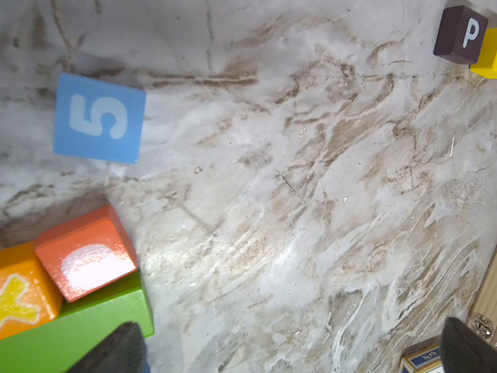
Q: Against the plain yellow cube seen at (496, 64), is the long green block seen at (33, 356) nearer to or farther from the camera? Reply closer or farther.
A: closer
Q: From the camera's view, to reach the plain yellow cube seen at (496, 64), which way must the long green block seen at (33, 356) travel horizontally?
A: right
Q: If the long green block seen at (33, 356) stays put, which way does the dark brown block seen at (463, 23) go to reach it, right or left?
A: left
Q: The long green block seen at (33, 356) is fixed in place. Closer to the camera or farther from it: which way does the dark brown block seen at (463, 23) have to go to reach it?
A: closer
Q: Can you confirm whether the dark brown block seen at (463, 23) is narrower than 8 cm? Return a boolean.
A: true
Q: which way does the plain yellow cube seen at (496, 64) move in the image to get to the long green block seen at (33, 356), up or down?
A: down
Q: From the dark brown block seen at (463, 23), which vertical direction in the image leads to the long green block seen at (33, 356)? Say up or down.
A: down
